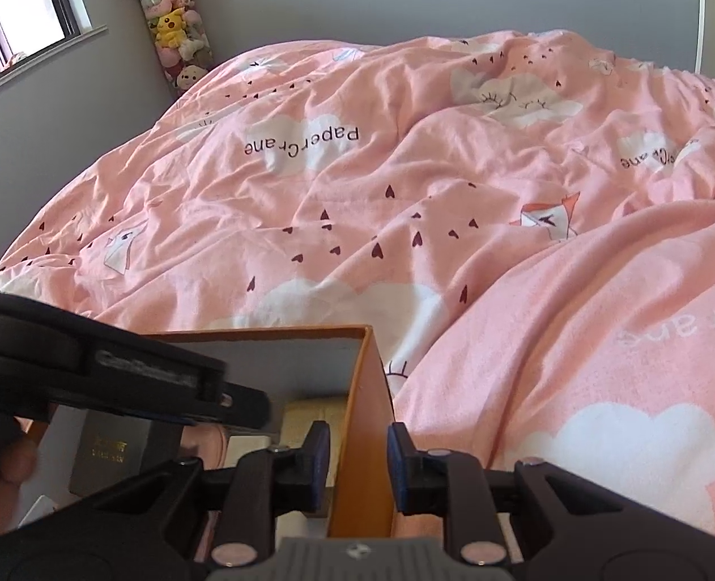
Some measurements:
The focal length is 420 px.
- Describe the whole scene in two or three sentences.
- A rumpled pink bed cover printed with clouds, small hearts and the words "PaperCrane" fills most of the view, with grey walls behind it. In front is an open box with an orange-brown rim holding several items, and black gripper jaws reach in from the bottom edge. Plush toys, one of them yellow, are by the wall at the upper left, near a window.
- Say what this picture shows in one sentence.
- A black gripper is held over an open box of small items beside a bed with a patterned pink cover.
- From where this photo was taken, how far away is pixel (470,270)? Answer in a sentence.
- Seen from the camera, pixel (470,270) lies at a depth of 333 mm.
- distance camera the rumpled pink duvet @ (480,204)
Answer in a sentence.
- The z-distance from the camera to the rumpled pink duvet @ (480,204) is 424 mm.
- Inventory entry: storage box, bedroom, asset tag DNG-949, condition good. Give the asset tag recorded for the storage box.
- The asset tag is DNG-949.
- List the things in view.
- Pink bed cover, open box with items, black gripper, plush toys, window, grey walls
